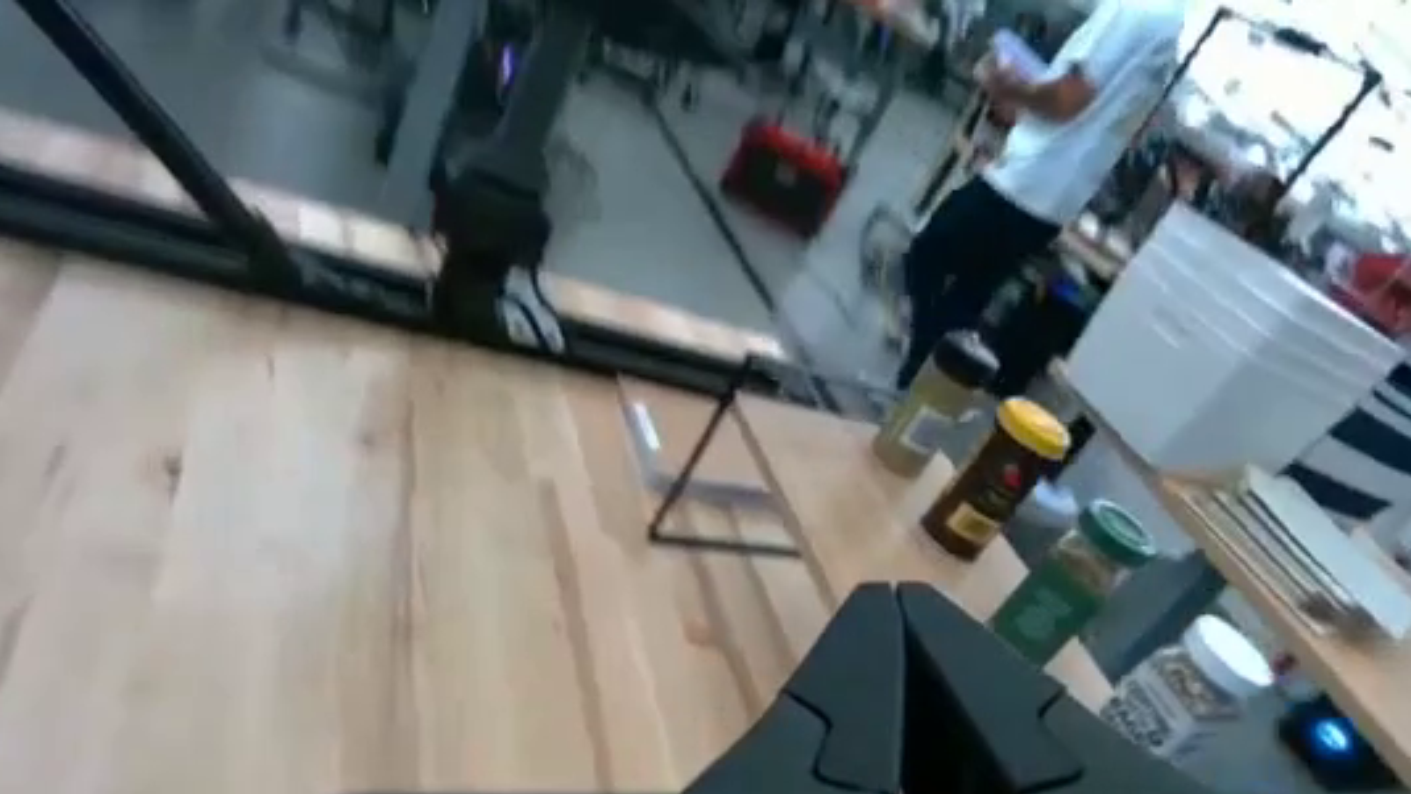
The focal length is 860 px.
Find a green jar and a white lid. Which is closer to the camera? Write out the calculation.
Green jar: at (1103, 549), depth ≈ 47.6 cm
White lid: at (1227, 658), depth ≈ 41.9 cm
Comparison: 41.9 < 47.6
Answer: white lid
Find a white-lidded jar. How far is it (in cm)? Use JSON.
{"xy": [1180, 697], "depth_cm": 43.1}
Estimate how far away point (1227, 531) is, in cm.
125.1
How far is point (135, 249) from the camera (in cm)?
62.0
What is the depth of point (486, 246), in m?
0.722
